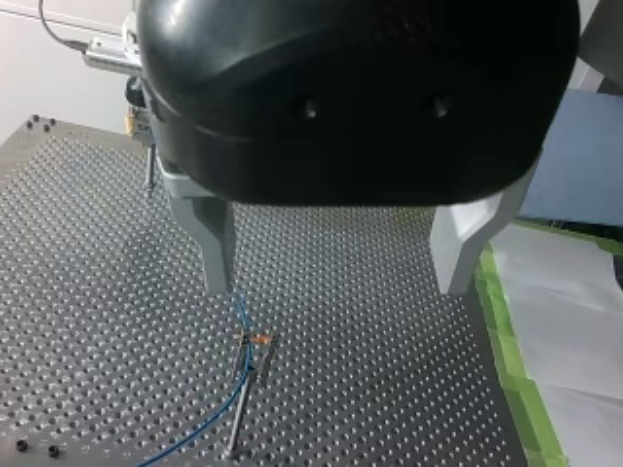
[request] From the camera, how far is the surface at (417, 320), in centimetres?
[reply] Approx. 84.2 centimeters
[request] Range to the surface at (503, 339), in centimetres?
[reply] Approx. 85.0 centimeters
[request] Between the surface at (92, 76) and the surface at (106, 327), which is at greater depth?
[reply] The surface at (92, 76)
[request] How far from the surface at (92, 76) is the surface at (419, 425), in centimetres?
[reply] Approx. 126.3 centimeters
